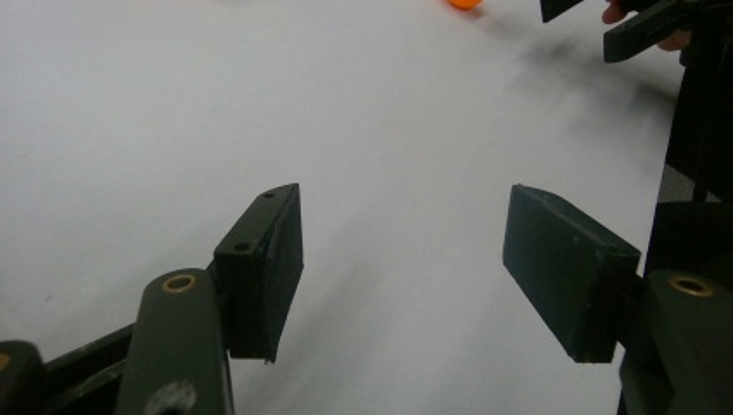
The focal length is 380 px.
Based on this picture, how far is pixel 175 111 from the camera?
18.5 centimetres

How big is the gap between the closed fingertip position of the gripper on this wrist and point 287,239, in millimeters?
36

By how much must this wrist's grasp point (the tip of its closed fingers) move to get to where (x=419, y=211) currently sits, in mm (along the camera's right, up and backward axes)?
(16, 0, -73)

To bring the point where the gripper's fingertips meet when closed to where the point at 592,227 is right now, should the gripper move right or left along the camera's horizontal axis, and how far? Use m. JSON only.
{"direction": "right", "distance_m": 0.037}

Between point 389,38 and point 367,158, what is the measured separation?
124 millimetres

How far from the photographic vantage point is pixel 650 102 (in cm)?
31.2

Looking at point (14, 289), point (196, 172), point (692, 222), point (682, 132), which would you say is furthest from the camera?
point (682, 132)

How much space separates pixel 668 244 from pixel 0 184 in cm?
34.1

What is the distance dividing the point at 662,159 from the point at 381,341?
9.97 inches

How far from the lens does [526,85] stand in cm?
28.2

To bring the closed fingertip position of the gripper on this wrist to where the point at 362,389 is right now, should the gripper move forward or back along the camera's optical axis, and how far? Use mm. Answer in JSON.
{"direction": "forward", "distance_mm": 21}

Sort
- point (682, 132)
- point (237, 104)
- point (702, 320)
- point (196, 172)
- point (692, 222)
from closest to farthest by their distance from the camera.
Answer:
point (702, 320) → point (196, 172) → point (237, 104) → point (692, 222) → point (682, 132)

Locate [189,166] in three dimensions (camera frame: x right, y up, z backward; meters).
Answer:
(-0.080, 0.019, -0.169)

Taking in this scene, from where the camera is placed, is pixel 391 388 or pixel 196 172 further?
pixel 196 172

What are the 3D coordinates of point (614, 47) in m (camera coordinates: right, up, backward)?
(0.155, 0.100, -0.232)

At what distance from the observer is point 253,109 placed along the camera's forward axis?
0.199 metres

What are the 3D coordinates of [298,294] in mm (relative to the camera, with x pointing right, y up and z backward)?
(-27, -34, -147)

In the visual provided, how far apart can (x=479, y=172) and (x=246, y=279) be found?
16.9cm

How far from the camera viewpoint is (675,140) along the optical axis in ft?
0.995

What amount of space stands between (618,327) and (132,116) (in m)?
0.203

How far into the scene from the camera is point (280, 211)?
8.7 centimetres

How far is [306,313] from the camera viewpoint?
0.144 meters

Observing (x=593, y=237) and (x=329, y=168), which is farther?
(x=329, y=168)

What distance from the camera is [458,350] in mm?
148

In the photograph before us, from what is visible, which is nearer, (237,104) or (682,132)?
(237,104)

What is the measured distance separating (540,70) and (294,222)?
0.283 meters

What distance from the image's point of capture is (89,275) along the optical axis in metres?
0.134
